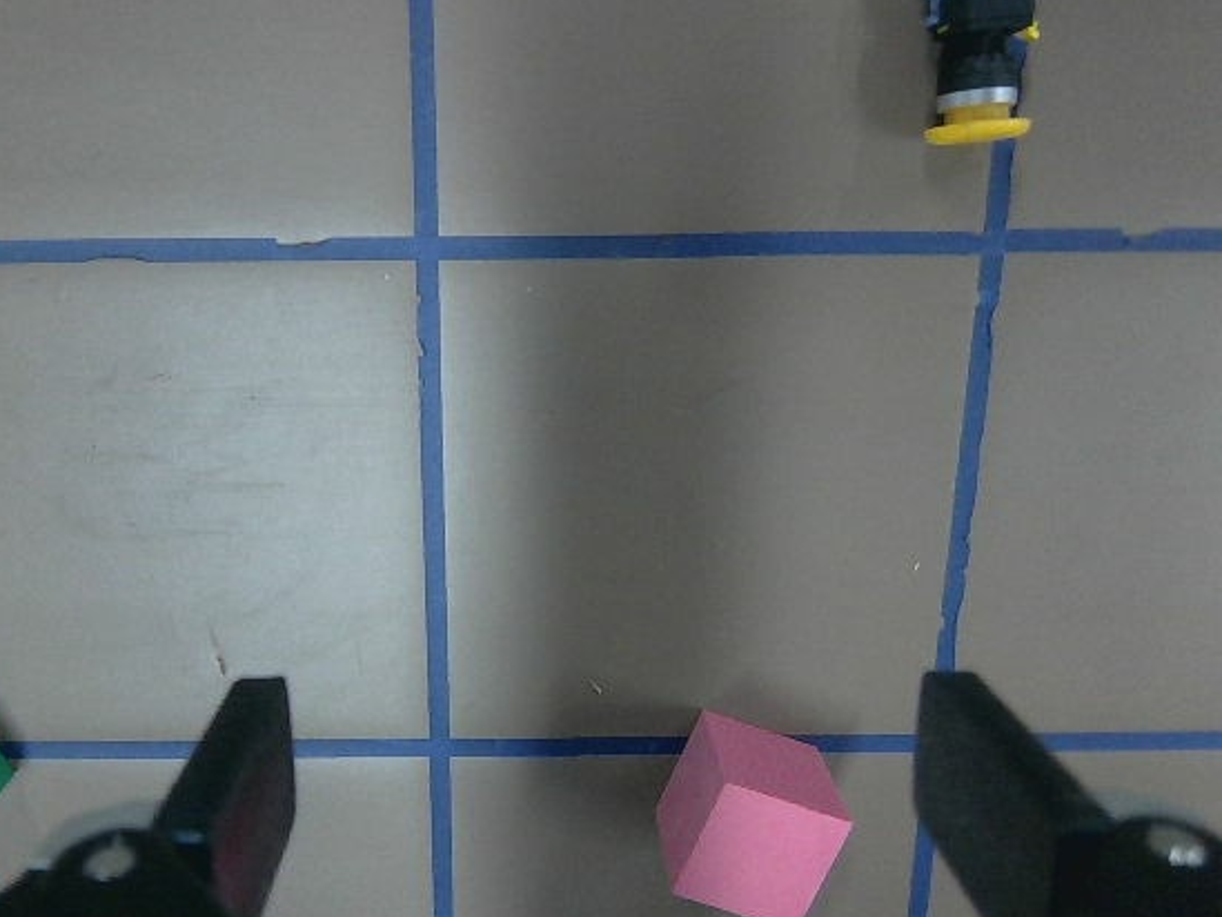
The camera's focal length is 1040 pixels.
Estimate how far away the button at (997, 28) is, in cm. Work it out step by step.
True size ≈ 4.2 cm
Endpoints: (927, 28), (1038, 28)
Apparent size = 1038 - 927 = 111 px
Distance from the camera = focal length × true size / apparent size = 1040 × 4.2 / 111 = 39.4 cm
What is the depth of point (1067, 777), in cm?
11.5
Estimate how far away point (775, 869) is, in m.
0.44
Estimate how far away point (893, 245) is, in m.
0.43
